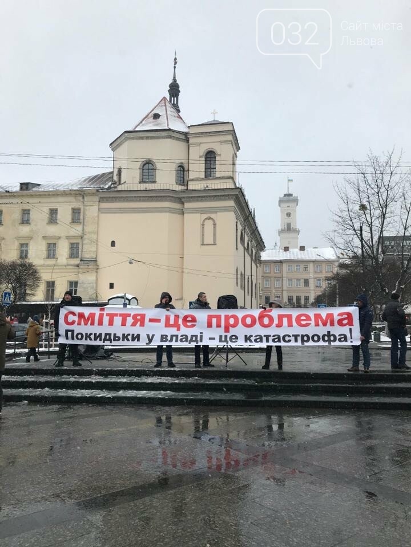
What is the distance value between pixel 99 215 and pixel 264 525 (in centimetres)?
4460

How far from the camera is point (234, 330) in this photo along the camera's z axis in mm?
9961

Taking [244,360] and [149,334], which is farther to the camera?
[244,360]

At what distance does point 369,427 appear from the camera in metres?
6.13

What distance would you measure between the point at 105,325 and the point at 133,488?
6.88 meters

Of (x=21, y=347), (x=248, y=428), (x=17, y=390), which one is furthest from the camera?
(x=21, y=347)

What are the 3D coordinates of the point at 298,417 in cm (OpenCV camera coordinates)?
(156, 242, 671)

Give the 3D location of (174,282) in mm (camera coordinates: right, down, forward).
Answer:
(-3294, 954, 43094)

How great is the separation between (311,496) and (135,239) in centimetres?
4151

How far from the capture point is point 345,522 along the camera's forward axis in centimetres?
325

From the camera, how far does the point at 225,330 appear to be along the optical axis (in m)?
9.99

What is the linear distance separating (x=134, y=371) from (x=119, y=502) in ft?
19.4

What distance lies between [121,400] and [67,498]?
410 centimetres

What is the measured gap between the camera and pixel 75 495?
3.75 metres

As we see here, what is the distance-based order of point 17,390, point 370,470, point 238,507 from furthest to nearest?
point 17,390
point 370,470
point 238,507

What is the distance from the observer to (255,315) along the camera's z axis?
9984 mm

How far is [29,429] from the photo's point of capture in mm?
6043

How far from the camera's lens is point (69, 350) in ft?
37.3

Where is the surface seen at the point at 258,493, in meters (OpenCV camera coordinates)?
(0.51, 2.09, 3.80)

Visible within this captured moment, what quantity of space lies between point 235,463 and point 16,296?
4043 cm

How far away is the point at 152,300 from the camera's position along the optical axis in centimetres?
4250

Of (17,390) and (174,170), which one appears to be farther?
(174,170)
